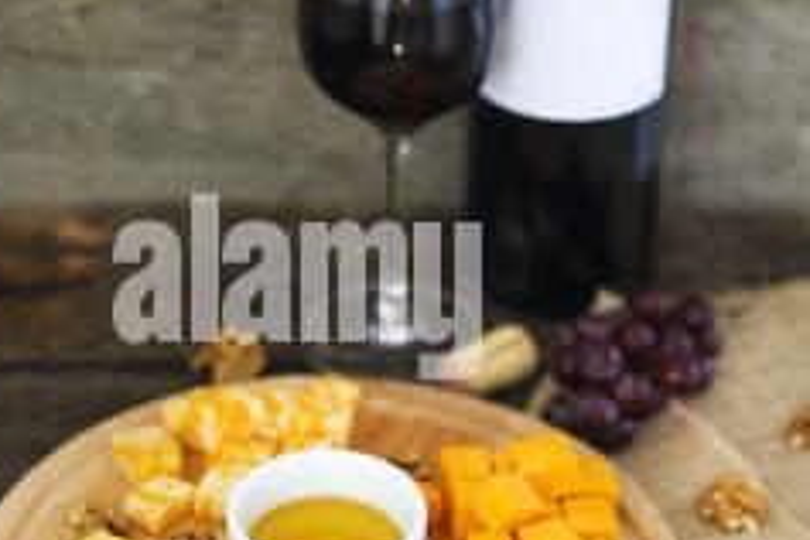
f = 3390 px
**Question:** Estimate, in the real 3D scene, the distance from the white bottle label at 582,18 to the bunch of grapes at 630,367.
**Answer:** 0.14 m

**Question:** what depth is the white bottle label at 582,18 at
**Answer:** 1.32 m

